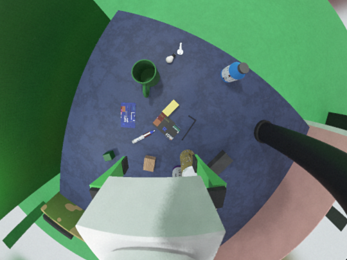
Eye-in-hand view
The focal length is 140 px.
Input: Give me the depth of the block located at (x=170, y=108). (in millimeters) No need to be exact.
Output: Maybe 421 millimeters.
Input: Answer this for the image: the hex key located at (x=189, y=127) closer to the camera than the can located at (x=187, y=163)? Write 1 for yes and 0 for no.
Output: 0
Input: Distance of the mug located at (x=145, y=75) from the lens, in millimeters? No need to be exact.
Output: It's about 416 millimeters away.
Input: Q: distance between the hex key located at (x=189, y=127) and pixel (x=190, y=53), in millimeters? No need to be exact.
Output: approx 255 millimeters
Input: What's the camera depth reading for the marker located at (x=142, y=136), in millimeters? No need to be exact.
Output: Somewhere near 451 millimeters.
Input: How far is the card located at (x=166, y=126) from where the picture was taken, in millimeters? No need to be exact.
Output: 455 millimeters, roughly.
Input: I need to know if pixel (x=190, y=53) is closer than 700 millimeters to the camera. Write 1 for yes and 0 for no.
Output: 1
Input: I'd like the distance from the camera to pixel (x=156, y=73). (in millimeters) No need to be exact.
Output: Pixel (x=156, y=73) sits about 327 millimeters away.
